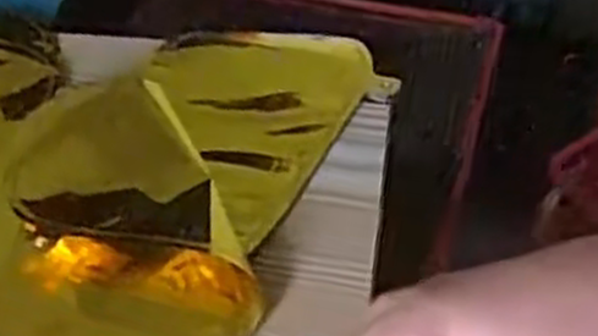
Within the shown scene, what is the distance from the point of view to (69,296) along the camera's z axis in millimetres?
392

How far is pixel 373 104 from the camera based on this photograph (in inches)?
19.55

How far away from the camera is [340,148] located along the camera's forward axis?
476 millimetres

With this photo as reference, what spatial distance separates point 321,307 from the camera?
1.328 feet
